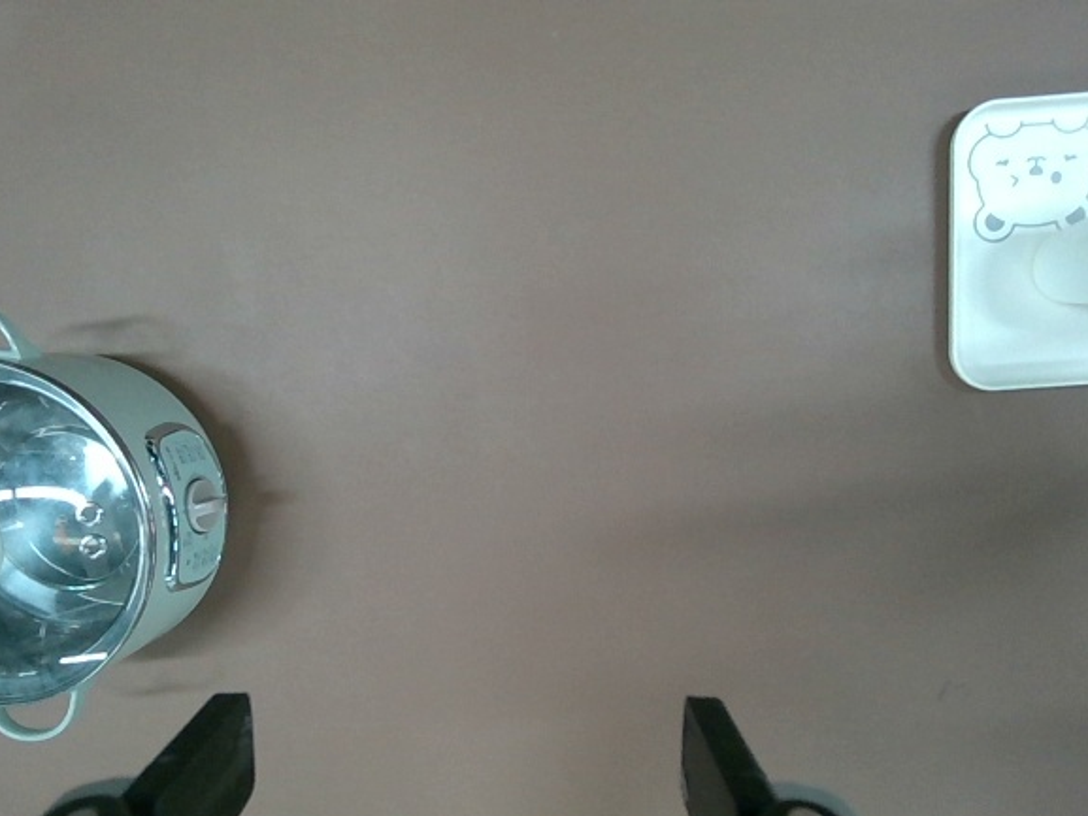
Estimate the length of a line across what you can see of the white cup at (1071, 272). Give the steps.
Actual size ≈ 5.8 cm
Endpoints: (1071, 227), (1071, 302)
Size in the image = 302 − 227 = 75 px
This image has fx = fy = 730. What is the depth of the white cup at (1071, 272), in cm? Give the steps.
Depth = focal length × actual size ÷ size in the image = 730 × 5.8 ÷ 75 = 56.5 cm
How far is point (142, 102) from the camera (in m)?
0.585
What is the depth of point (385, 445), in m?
0.611
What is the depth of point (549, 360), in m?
0.597
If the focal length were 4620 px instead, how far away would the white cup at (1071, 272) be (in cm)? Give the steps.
Depth = focal length × actual size ÷ size in the image = 4620 × 5.8 ÷ 75 = 357.3 cm
